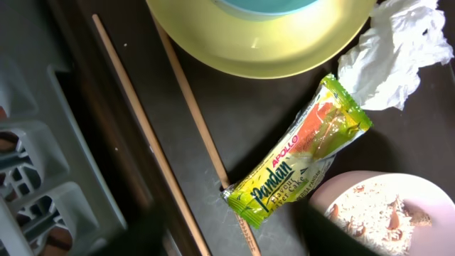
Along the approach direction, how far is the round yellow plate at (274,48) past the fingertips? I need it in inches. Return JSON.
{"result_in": 4.9}
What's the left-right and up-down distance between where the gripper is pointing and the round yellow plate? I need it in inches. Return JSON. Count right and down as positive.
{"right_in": 1.4, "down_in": -1.9}
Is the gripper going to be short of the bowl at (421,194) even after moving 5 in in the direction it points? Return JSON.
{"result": false}
